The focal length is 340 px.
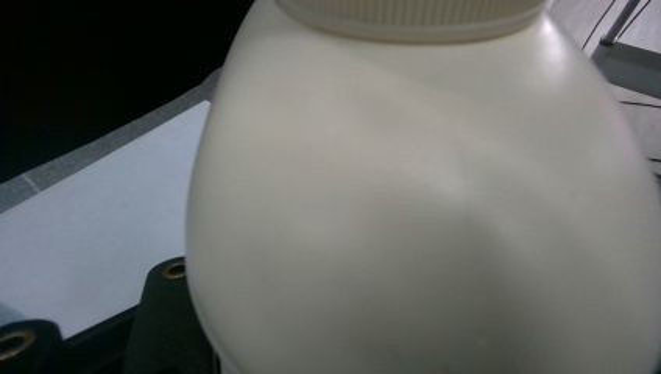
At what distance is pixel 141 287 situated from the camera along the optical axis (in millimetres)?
304

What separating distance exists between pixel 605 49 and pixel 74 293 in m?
1.629

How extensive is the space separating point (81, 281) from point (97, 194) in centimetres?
10.8

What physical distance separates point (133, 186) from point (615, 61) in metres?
1.571

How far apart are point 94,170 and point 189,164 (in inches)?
4.33

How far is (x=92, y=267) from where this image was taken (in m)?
0.316

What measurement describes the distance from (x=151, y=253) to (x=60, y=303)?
8.0 centimetres

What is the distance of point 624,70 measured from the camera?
48.01 inches

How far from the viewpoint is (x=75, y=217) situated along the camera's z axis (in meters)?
0.352

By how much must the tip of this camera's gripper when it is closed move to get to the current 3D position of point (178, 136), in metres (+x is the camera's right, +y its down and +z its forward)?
(-0.205, -0.072, 0.326)

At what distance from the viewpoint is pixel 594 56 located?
1.217 metres

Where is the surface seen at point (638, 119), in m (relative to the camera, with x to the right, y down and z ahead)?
(1.349, -0.295, 1.472)

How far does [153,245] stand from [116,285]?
0.047m

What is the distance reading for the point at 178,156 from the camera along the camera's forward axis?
1.360ft

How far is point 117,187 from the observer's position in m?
0.379

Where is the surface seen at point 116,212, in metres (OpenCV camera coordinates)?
(-0.227, 0.028, 0.357)

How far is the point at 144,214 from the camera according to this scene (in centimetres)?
35.6

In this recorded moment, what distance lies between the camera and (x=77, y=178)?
0.388 meters

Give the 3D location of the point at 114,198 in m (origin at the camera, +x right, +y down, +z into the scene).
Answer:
(-0.236, 0.013, 0.369)
